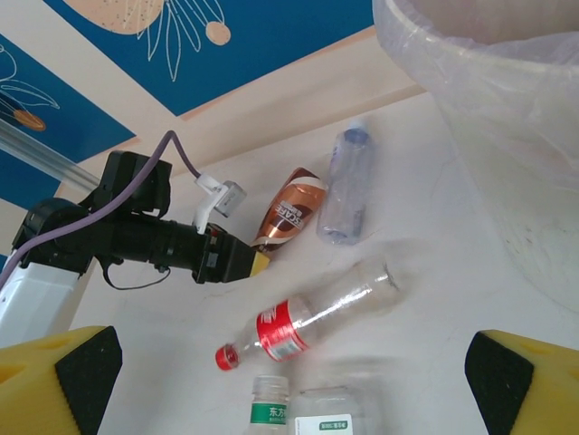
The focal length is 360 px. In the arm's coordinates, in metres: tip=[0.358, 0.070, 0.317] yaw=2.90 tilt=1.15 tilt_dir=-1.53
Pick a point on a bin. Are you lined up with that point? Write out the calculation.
Bin: pixel (498, 61)
Going straight down, the gripper lands at: (478, 426)
Offset right in the image ≈ 0.073 m
Offset up in the image ≈ 0.078 m
Image right, in the arm's axes = (cos(yaw), sin(yaw)) = (cos(2.90), sin(2.90)) = (-0.971, 0.239)
Image up, in the arm's axes = (-sin(yaw), cos(yaw)) = (-0.239, -0.971)
Move = offset right × image right + offset up × image up = 0.073 × (-0.971, 0.239) + 0.078 × (-0.239, -0.971) = (-0.090, -0.058) m
New position = tip + move = (0.358, 0.070) + (-0.090, -0.058) = (0.268, 0.012) m
Distance to move = √((-0.090)² + (-0.058)²) = 0.107 m
Lined up (within 0.02 m)? 0.107 ≥ 0.02, so no
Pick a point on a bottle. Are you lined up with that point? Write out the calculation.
Bottle: pixel (288, 328)
Going straight down, the gripper lands at: (478, 426)
Offset right in the image ≈ -0.155 m
Offset up in the image ≈ 0.094 m
Image right, in the arm's axes = (cos(yaw), sin(yaw)) = (cos(2.90), sin(2.90)) = (-0.971, 0.239)
Image up, in the arm's axes = (-sin(yaw), cos(yaw)) = (-0.239, -0.971)
Move = offset right × image right + offset up × image up = -0.155 × (-0.971, 0.239) + 0.094 × (-0.239, -0.971) = (0.128, -0.128) m
New position = tip + move = (0.358, 0.070) + (0.128, -0.128) = (0.486, -0.058) m
Distance to move = √(0.128² + (-0.128)²) = 0.181 m
Lined up (within 0.02 m)? 0.181 ≥ 0.02, so no
